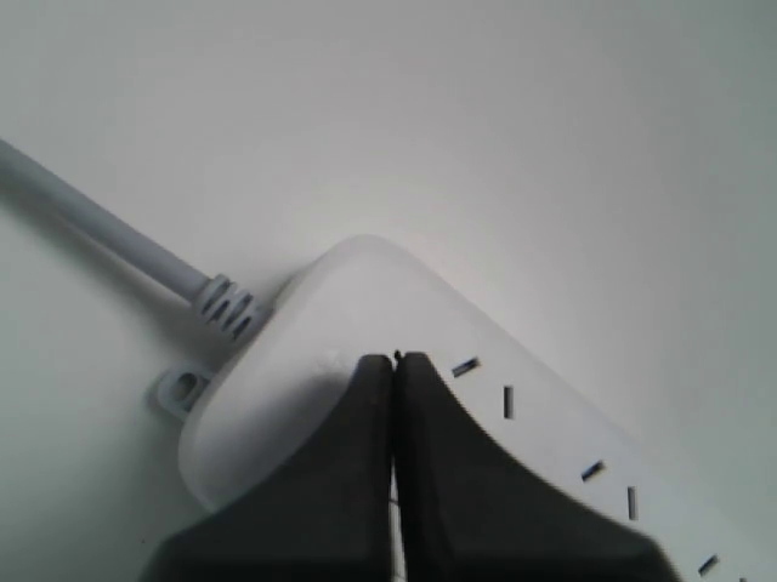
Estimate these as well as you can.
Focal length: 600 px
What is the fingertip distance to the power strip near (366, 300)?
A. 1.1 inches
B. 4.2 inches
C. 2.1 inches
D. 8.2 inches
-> A. 1.1 inches
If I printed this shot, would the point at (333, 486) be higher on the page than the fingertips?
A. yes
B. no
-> B. no
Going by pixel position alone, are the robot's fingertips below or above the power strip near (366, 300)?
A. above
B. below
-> B. below
